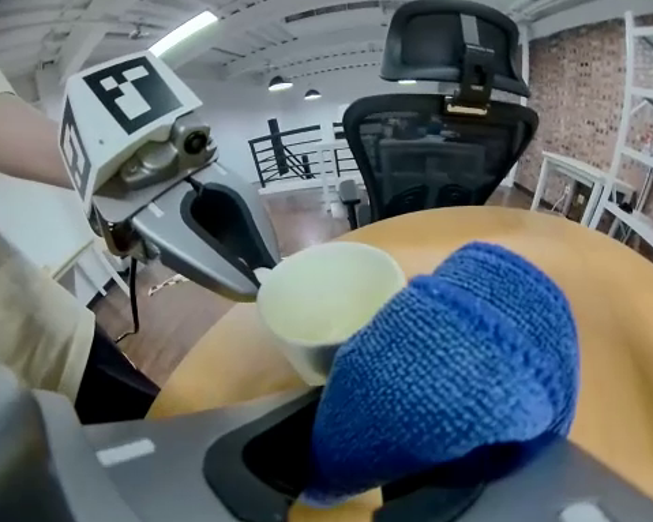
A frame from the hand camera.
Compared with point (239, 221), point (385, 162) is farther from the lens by 35.9 cm.
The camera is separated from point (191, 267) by 12.0 cm.
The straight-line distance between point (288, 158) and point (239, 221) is 403.9 cm.
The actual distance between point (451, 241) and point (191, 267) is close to 31.8 cm.
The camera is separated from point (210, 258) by 12.7 cm.
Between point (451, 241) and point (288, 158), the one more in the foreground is point (451, 241).
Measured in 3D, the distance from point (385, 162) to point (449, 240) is 33.7 cm.
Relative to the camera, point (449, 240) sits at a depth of 28.4 cm.
